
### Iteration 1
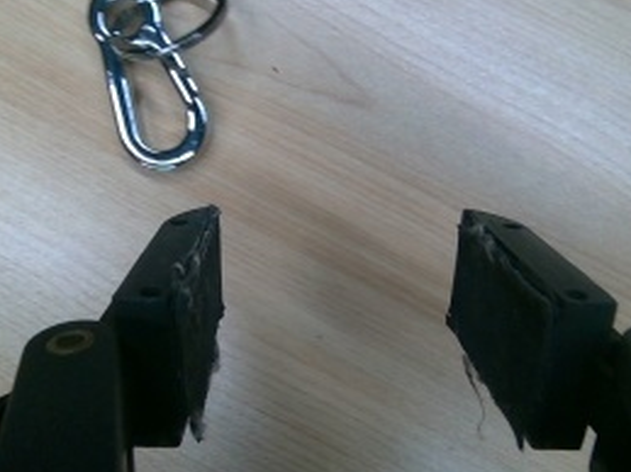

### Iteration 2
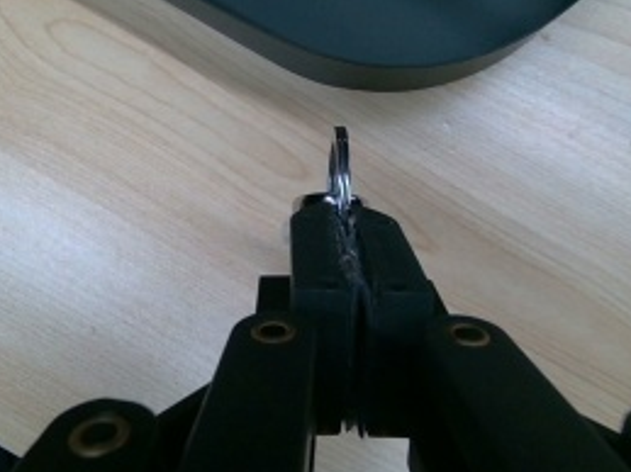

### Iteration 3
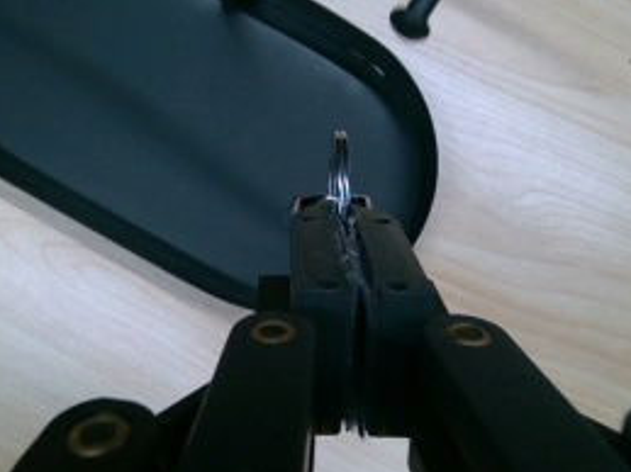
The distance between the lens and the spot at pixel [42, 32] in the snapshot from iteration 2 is 0.178 m.
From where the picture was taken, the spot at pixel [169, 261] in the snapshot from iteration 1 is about 0.078 m away.
